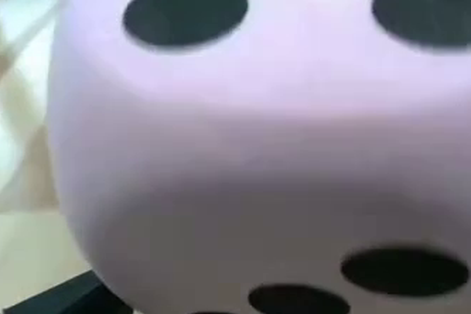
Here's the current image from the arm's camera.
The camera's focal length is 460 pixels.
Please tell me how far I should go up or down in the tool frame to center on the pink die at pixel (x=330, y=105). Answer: 4.8 cm up
